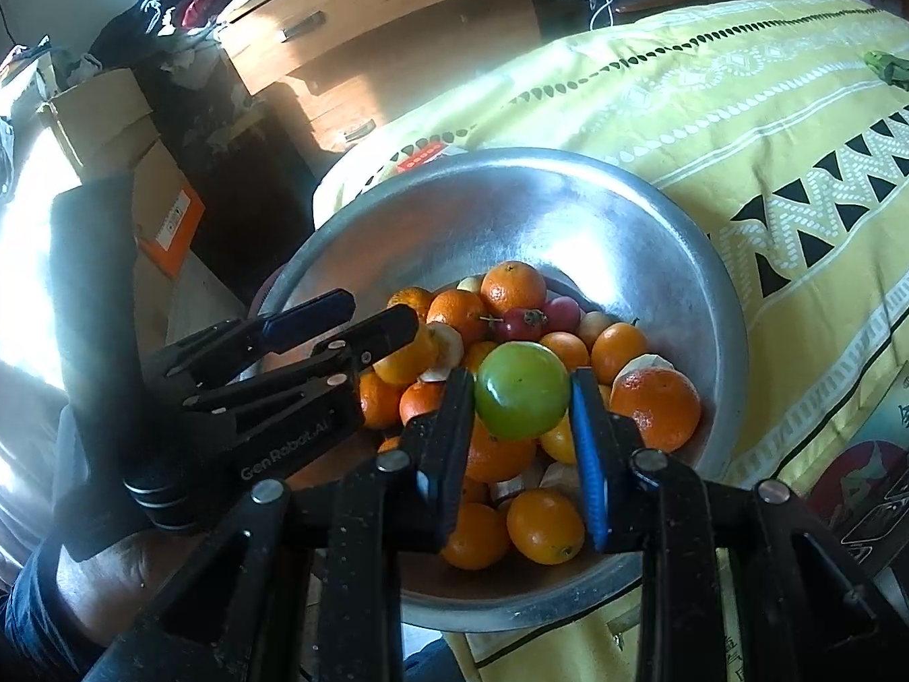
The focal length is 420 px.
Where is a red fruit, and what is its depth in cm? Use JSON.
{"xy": [523, 325], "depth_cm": 24.6}
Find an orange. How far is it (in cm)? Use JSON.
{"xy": [662, 401], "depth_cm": 16.8}
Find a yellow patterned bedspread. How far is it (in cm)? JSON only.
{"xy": [849, 203], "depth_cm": 29.4}
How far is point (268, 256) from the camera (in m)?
1.118
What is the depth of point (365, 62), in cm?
93.0
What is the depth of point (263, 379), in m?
0.119
